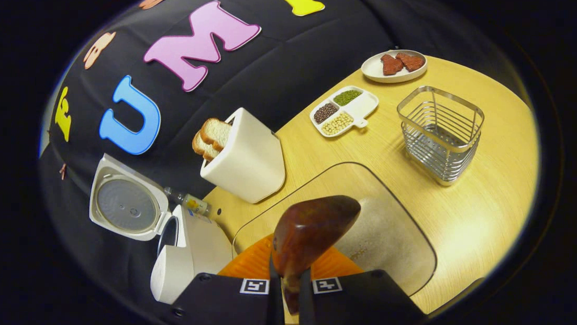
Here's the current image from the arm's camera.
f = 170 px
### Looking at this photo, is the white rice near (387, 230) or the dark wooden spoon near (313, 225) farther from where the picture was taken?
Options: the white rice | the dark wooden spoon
the white rice

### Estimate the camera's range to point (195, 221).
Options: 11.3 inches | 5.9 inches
11.3 inches

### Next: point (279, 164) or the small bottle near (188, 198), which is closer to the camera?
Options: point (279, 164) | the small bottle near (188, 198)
point (279, 164)

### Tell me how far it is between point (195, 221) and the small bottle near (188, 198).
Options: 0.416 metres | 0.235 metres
0.235 metres

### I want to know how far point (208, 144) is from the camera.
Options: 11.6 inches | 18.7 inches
11.6 inches

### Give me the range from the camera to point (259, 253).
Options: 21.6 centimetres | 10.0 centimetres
10.0 centimetres

